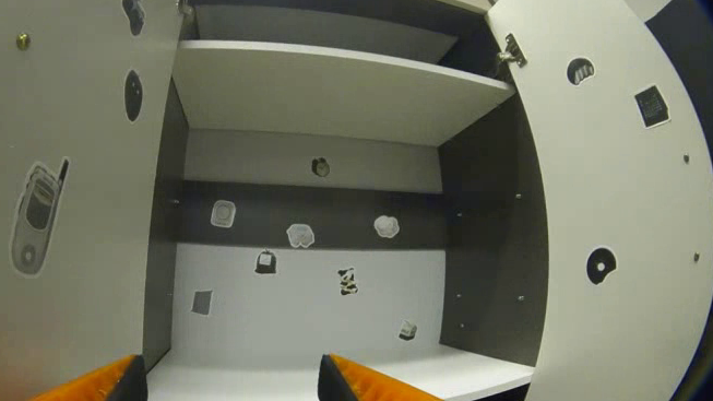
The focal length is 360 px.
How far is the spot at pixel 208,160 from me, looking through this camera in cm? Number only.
54.5
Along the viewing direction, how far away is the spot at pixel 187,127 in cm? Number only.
53.5
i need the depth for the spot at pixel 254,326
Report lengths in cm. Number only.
51.1
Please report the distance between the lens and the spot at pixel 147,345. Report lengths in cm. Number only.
32.0
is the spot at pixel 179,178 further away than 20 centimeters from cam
Yes
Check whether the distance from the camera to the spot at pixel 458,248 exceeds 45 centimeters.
Yes
